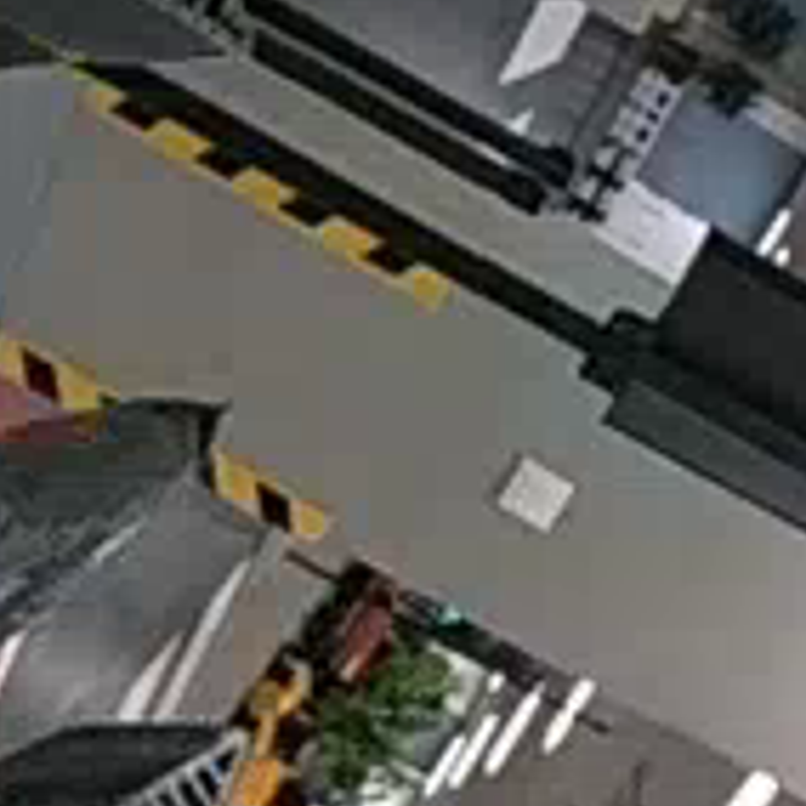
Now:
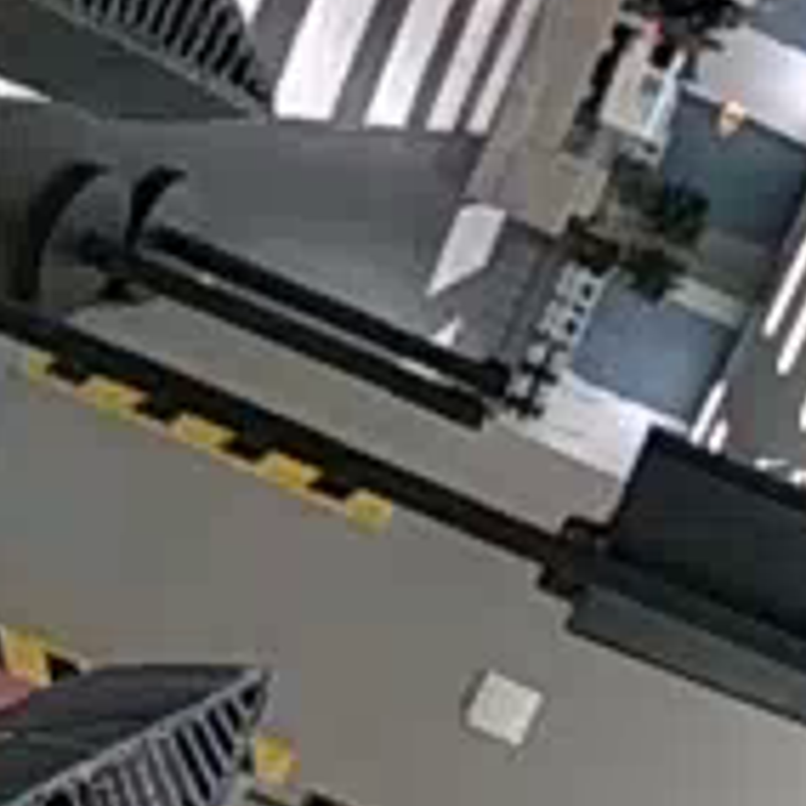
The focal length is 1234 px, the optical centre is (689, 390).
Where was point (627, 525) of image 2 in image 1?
[674, 324]
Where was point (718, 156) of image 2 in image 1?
out of view
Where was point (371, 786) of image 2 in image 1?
[404, 557]
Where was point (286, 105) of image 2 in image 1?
out of view
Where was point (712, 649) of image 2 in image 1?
[747, 458]
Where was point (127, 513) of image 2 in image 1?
[185, 264]
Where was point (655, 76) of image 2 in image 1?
out of view
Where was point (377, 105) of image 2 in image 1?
out of view
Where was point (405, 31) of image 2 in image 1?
out of view
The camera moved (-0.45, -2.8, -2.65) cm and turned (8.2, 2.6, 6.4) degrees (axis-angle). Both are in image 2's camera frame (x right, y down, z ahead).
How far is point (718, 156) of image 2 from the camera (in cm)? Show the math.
In image 1: out of view, so can't triangulate
Estimated depth ≈ 1175.6 cm
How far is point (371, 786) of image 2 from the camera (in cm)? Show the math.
In image 1: (404, 557)
Lens distortion: small
With the camera's turn undone = (404, 557) rotated by (-8.2, -2.6, -6.4) degrees = (366, 780)
Disparity in y = 780 - 786 = -6 px, too small to triangulate
Estimated depth ≈ 252.6 cm
